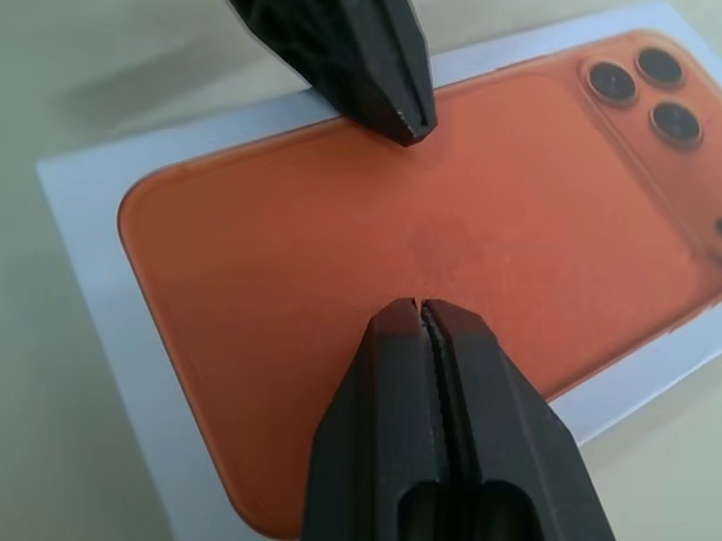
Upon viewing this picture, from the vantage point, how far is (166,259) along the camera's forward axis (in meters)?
0.10

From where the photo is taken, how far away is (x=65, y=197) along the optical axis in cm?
11.0

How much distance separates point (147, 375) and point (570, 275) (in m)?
0.09

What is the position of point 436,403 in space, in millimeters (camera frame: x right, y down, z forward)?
(10, 17, 68)

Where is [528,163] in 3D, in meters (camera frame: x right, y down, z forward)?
(0.041, -0.026, 0.132)

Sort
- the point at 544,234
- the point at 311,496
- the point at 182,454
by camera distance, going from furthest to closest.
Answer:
the point at 544,234 > the point at 182,454 > the point at 311,496

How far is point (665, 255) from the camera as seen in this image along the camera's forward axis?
128mm

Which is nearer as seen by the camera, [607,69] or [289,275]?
[289,275]

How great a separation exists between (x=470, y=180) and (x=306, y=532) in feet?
0.29

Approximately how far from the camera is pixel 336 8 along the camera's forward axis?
11.3 cm

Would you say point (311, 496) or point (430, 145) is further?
point (430, 145)

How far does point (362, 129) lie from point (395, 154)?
0.01 m

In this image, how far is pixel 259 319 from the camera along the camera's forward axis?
0.10 metres

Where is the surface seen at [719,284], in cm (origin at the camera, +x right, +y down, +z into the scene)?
(8.7, 0.3, 12.9)

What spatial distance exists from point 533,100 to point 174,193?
0.310ft

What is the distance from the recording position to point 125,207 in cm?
10.6

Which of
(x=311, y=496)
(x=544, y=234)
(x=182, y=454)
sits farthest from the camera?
(x=544, y=234)

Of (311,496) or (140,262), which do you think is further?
(140,262)

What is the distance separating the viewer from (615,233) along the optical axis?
12.8 centimetres

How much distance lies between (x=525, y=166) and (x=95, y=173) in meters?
0.10

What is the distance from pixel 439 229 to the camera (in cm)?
11.8

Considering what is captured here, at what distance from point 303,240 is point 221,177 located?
22mm

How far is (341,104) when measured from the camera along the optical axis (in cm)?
13.2
